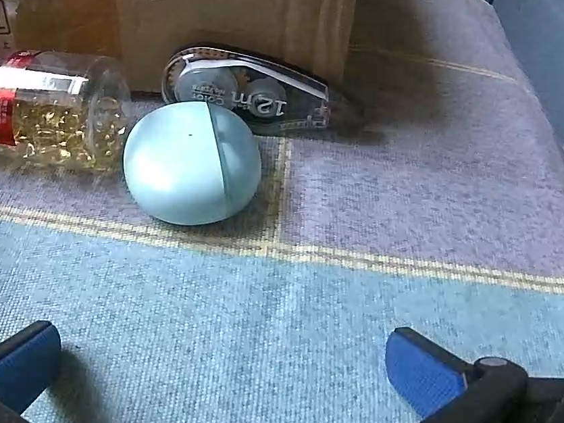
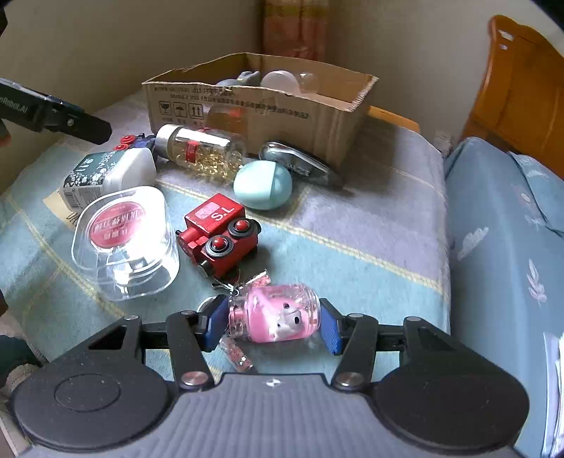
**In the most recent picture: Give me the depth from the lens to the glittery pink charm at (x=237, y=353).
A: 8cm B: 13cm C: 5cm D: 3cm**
B: 13cm

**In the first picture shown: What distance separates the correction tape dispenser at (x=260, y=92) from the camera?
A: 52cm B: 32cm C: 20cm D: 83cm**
C: 20cm

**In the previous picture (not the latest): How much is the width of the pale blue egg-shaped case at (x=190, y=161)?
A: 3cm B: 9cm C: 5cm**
C: 5cm

